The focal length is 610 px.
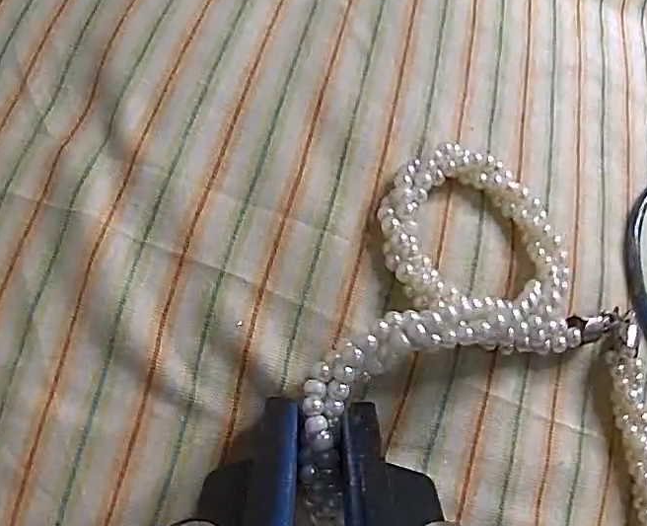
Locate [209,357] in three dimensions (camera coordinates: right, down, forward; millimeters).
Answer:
(-23, 19, 122)

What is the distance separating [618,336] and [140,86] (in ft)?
0.438

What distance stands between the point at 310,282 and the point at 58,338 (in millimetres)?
55

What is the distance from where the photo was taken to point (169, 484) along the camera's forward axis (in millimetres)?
113

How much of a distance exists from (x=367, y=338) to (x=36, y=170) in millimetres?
83

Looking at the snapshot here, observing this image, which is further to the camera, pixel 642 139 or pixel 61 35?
pixel 642 139

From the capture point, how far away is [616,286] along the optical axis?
0.483ft

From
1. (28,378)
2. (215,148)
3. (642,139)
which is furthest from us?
(642,139)

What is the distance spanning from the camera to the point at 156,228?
0.128 metres

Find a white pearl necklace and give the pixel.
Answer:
[495, 273]

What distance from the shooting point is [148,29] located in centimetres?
14.4

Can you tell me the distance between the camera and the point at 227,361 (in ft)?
0.403

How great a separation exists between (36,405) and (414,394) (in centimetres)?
8.0

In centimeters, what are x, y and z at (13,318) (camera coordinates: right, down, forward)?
(-6.5, 1.2, 11.6)

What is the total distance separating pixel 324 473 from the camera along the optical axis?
0.375ft

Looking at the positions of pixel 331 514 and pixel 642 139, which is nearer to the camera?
pixel 331 514

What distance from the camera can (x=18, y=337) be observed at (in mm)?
115

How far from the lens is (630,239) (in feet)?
0.499
